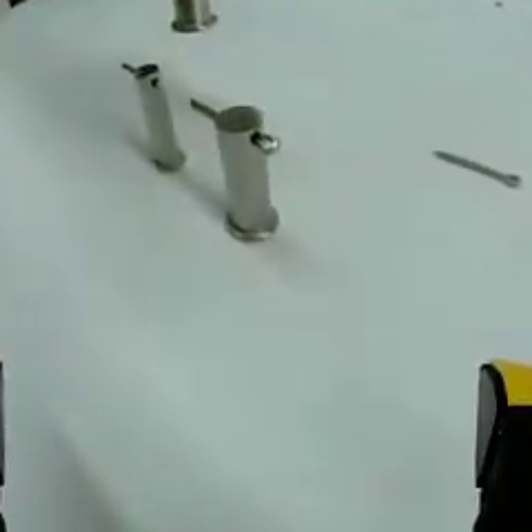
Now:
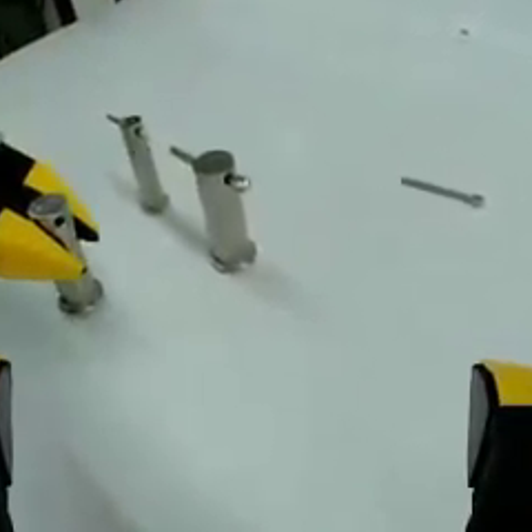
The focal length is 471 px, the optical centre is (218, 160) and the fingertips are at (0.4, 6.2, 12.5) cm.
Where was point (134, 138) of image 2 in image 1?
[149, 89]
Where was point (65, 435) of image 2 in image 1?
[61, 412]
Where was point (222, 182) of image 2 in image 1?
[248, 142]
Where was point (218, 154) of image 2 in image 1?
[245, 109]
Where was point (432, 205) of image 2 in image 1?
[462, 182]
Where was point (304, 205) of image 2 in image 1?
[330, 170]
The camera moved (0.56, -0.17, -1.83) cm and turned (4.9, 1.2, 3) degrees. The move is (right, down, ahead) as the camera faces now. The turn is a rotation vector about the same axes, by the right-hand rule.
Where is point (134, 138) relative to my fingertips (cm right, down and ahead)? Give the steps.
Match in image 1: (149, 89)
Lens distortion: small
Corrected for the turn = (149, 89) rotated by (-4.9, -1.2, -3) degrees = (137, 134)
Disparity in y = 134 − 138 = -4 px, too small to triangulate
Depth ≈ 25.5 cm
Right of the camera = (x − centre x) × depth ÷ focal length = (134 − 218) × 25.5 ÷ 471 = -4.5 cm
Down from the camera = (y − centre y) × depth ÷ focal length = (138 − 160) × 25.5 ÷ 471 = -1.2 cm
Offset = (right, down, depth) − fingertips = (-4.5, -1.2, 25.5) − (0.4, 6.2, 12.5) = (-4.9, -7.4, 13.0) cm
Between the fingers? no
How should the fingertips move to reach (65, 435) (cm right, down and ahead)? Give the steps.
Match in image 1: (61, 412)
Lens distortion: too large to triangulate
Depth ≈ 17.6 cm
Right of the camera ≈ -6.8 cm
Down from the camera ≈ 12.3 cm
Offset = (right, down, depth) − fingertips = (-6.8, 12.3, 17.6) − (0.4, 6.2, 12.5) = (-7.2, 6.1, 5.1) cm
Between the fingers? no
